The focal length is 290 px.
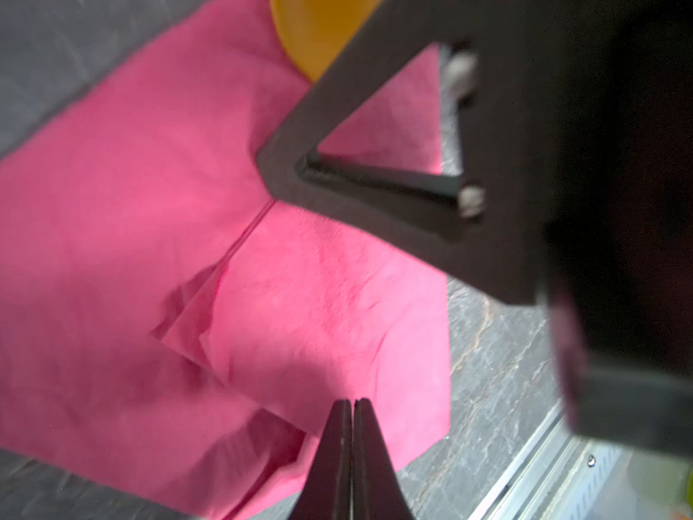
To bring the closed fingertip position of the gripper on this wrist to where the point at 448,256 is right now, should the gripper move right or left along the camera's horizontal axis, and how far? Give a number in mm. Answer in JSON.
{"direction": "right", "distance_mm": 23}

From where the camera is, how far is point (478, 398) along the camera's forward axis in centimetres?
16.7

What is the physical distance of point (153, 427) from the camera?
87 millimetres

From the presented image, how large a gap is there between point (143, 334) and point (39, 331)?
2.1cm

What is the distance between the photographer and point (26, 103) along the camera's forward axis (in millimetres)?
68

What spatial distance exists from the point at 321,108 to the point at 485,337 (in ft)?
0.49

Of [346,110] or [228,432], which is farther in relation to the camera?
[228,432]

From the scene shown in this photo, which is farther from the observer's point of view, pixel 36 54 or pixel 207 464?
pixel 207 464

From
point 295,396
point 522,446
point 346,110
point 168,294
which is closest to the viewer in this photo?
point 346,110

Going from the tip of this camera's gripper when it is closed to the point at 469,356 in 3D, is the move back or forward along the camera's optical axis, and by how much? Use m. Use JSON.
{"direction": "forward", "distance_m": 0.064}

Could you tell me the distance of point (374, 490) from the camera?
61 mm

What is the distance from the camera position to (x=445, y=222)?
0.07m

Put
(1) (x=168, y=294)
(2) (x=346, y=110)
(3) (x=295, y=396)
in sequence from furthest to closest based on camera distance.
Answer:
(3) (x=295, y=396)
(1) (x=168, y=294)
(2) (x=346, y=110)

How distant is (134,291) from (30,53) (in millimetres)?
57

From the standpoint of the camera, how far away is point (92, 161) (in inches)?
2.94

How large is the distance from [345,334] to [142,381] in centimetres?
6.7

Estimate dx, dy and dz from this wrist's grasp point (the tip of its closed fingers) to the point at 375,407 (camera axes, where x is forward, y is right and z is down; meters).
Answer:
(0.033, 0.012, 0.012)

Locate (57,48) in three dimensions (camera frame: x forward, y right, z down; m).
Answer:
(0.069, -0.069, -0.047)

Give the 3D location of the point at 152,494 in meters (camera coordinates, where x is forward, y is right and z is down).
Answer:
(0.089, -0.057, 0.065)

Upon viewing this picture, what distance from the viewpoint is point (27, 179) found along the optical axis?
6.9 cm

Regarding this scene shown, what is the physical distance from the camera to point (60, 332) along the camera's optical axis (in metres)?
0.07

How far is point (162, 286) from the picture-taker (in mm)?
85

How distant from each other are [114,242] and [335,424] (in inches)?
2.94

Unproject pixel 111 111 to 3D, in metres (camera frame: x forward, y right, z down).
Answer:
(0.075, -0.061, -0.036)

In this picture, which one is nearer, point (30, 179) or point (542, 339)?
point (30, 179)

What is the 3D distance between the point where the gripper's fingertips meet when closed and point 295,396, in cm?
2.4
